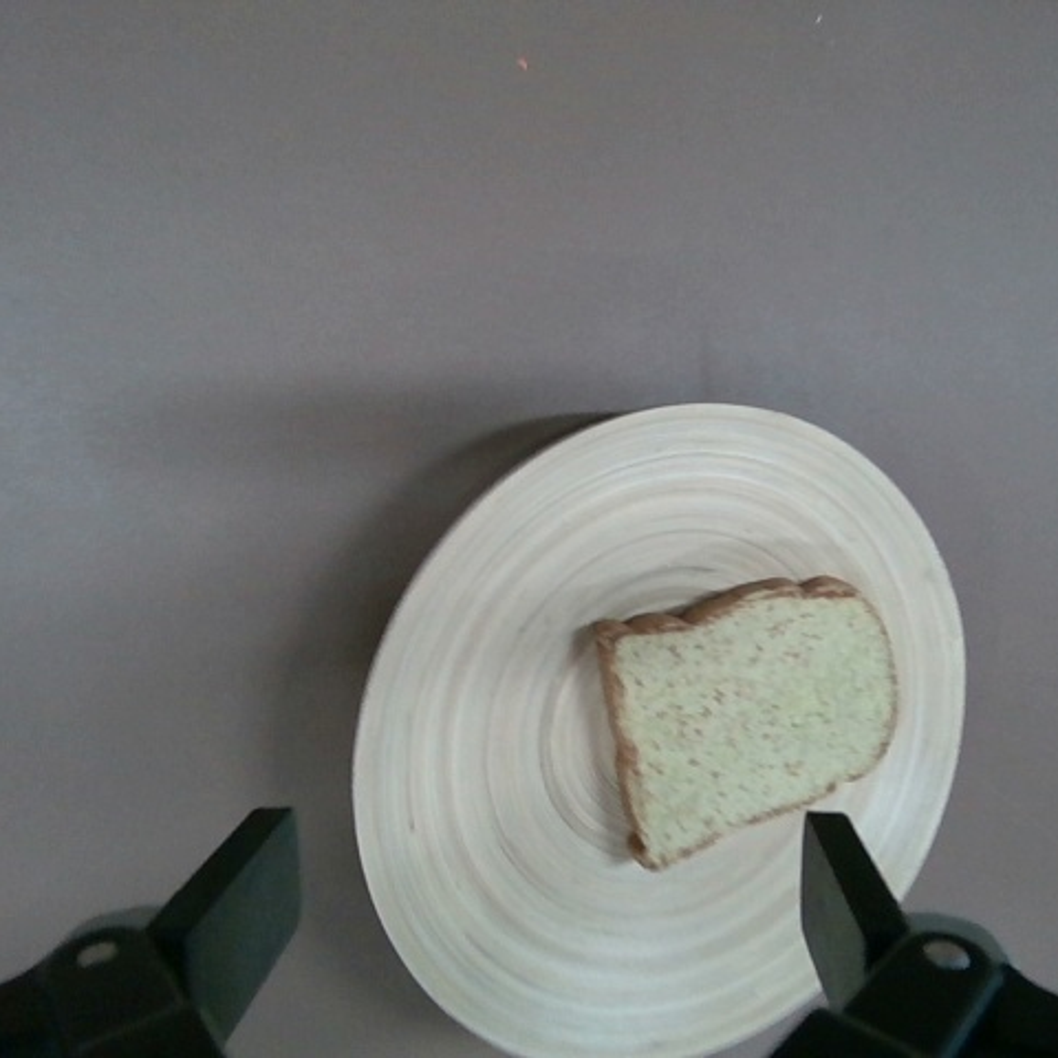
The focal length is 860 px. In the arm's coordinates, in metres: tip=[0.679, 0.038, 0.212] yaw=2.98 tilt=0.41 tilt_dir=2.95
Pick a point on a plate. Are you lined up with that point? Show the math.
Plate: pixel (516, 904)
Going straight down, the gripper lands at: (396, 666)
Offset right in the picture ~ 0.052 m
Offset up in the picture ~ -0.118 m
Picture right, in the arm's axes = (cos(yaw), sin(yaw)) = (cos(2.98), sin(2.98)) = (-0.987, 0.161)
Picture up, in the arm's axes = (-sin(yaw), cos(yaw)) = (-0.161, -0.987)
Move = offset right * picture right + offset up * picture up = 0.052 * (-0.987, 0.161) + (-0.118) * (-0.161, -0.987) = (-0.032, 0.125) m
Target = tip + move = (0.679, 0.038) + (-0.032, 0.125) = (0.647, 0.163) m
Length of the move = sqrt((-0.032)**2 + 0.125**2) = 0.129 m
Lined up (within 0.02 m)? 0.129 >= 0.02, so no
